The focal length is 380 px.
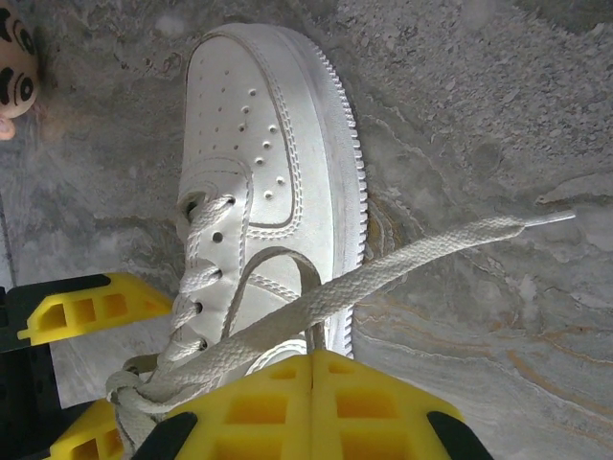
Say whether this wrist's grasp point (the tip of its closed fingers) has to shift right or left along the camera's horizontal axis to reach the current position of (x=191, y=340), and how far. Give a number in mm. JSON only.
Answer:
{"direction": "left", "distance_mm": 42}

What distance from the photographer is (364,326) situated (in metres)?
0.19

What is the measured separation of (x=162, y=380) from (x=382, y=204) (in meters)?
0.11

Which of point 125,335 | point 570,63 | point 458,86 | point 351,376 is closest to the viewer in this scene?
point 351,376

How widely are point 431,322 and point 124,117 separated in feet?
0.91

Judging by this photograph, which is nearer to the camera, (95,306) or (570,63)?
(570,63)

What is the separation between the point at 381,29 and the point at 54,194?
0.39m

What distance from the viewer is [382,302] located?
0.18m

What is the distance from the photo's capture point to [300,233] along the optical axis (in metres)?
0.14

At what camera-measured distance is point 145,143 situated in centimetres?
28.5

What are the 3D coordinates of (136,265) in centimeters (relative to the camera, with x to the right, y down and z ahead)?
(-14.5, 3.0, 31.5)

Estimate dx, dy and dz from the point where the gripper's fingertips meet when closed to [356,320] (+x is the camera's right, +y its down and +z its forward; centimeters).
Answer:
(2.4, 1.0, 9.5)

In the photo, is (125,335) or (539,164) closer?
(539,164)

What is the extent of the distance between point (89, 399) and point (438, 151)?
449 millimetres

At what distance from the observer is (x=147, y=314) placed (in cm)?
18.3

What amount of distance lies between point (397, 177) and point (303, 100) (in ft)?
0.18

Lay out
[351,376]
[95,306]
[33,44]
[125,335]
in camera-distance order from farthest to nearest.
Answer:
1. [33,44]
2. [125,335]
3. [95,306]
4. [351,376]

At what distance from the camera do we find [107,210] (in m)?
0.33

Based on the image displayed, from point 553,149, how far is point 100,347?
0.41 meters

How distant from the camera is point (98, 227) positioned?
1.147ft

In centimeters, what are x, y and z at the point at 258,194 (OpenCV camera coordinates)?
(-1.8, -1.3, 13.3)

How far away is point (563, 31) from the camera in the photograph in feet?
0.41

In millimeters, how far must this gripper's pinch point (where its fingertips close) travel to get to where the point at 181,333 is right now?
60

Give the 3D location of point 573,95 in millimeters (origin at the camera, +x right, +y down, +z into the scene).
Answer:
(90, -46, 125)

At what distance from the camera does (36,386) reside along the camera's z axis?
187 mm

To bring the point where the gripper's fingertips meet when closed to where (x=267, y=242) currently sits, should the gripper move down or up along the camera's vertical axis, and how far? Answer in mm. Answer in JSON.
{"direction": "up", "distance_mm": 31}
